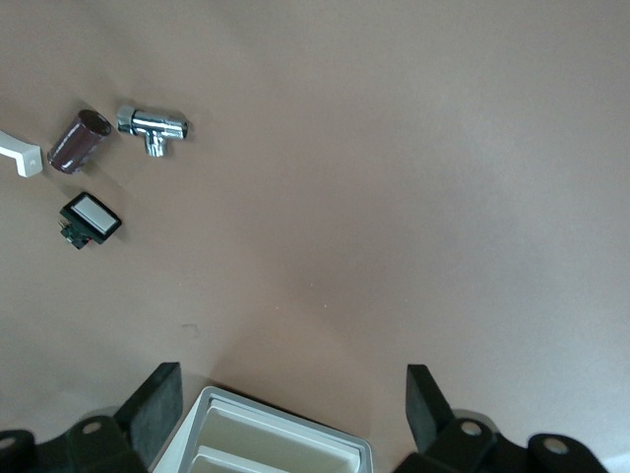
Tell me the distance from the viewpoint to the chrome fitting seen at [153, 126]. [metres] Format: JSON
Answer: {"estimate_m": 0.339}
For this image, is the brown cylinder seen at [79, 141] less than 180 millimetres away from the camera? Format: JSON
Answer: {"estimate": false}
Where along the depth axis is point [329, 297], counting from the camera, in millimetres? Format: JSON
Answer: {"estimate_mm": 456}
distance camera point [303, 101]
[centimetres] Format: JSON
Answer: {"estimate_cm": 33.8}
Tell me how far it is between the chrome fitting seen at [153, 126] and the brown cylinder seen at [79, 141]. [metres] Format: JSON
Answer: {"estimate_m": 0.072}
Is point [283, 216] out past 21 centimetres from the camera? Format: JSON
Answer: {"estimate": true}
